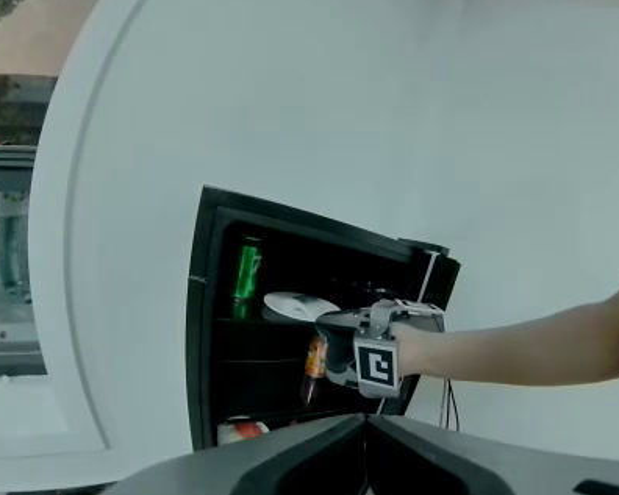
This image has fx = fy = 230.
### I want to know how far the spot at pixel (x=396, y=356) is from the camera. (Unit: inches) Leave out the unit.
7.8

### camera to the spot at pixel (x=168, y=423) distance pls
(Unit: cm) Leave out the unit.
56.1

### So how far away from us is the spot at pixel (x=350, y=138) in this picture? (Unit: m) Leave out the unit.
0.718

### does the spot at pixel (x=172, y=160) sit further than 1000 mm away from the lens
no

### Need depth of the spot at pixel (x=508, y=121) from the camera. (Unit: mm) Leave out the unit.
588

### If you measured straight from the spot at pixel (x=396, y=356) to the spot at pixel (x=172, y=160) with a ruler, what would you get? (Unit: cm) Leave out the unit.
58.4

